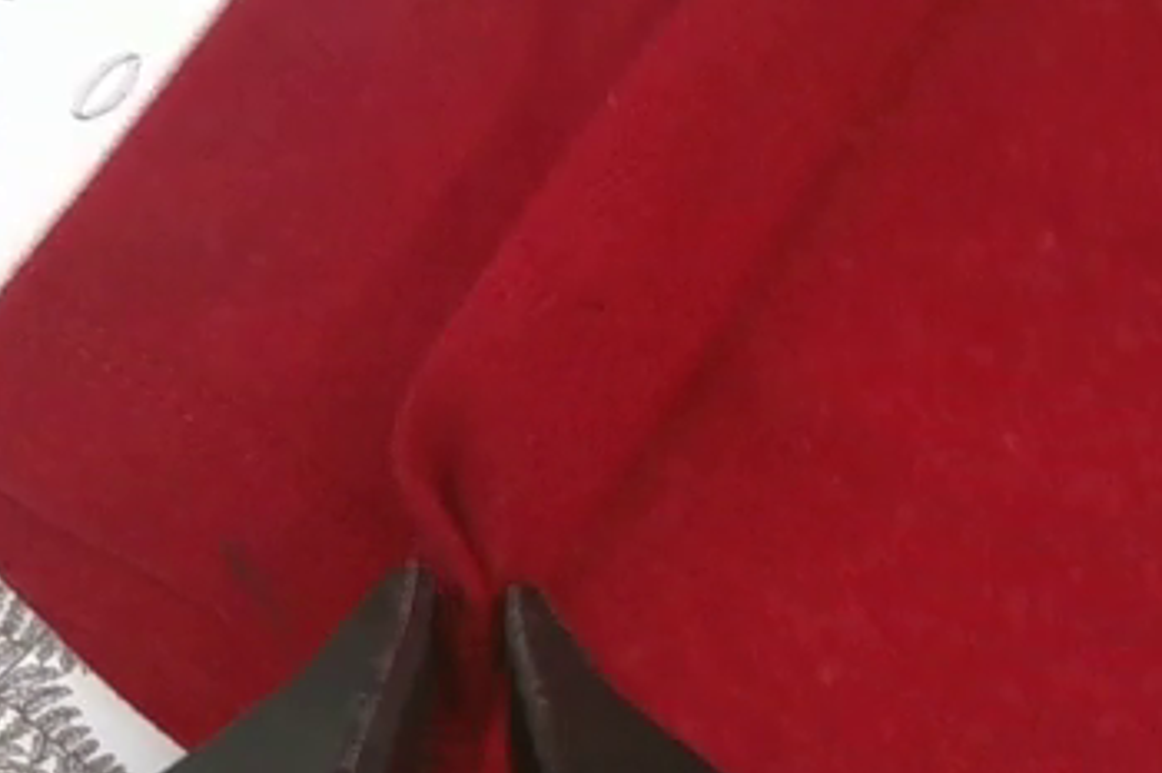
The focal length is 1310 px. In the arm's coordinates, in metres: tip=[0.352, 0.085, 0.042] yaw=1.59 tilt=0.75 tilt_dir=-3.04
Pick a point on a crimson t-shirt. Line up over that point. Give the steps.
Crimson t-shirt: at (1030, 237)
Spot straight below the gripper: (465, 587)
Gap right in the picture: about 0.071 m
Gap up in the picture: about 0.043 m
Picture right, in the arm's axes = (cos(yaw), sin(yaw)) = (cos(1.59), sin(1.59)) = (-0.019, 1.000)
Picture up, in the arm's axes = (-sin(yaw), cos(yaw)) = (-1.000, -0.019)
Move = gap right * picture right + gap up * picture up = 0.071 * (-0.019, 1.000) + 0.043 * (-1.000, -0.019) = (-0.044, 0.070) m
Goal = tip + move = (0.352, 0.085) + (-0.044, 0.070) = (0.308, 0.155) m
Length of the move = sqrt((-0.044)^2 + 0.070^2) = 0.083 m
Lined up already (within 0.02 m)? 0.083 >= 0.02, so no
